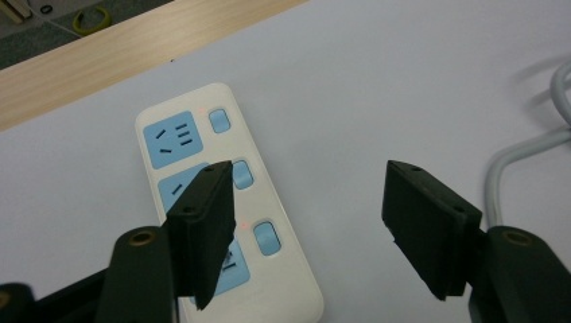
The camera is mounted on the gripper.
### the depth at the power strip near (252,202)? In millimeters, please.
176 millimeters.

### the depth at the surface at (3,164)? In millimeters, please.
227 millimeters.

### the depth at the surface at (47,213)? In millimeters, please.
209 millimeters.

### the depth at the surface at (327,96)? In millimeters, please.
237 millimeters.

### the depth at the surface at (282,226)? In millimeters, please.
169 millimeters.

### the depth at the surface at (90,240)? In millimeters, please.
200 millimeters.

